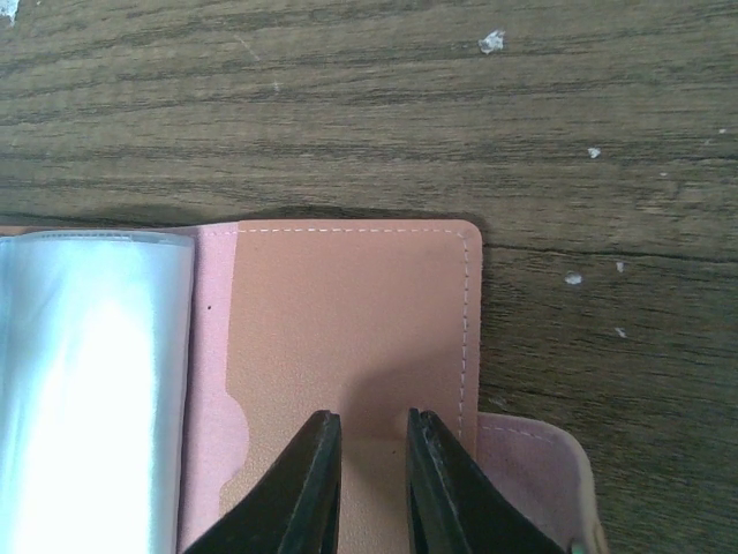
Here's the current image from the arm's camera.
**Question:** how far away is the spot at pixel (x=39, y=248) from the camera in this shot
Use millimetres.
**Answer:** Depth: 116 millimetres.

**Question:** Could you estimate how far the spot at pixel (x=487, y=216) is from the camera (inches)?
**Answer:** About 4.0 inches.

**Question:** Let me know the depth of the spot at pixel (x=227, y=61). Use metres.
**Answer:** The spot at pixel (x=227, y=61) sits about 0.129 metres away.

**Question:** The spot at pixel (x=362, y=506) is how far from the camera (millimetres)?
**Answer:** 102 millimetres or so.

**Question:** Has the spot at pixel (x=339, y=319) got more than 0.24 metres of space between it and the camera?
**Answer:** no

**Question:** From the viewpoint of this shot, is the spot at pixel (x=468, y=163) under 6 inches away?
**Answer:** yes

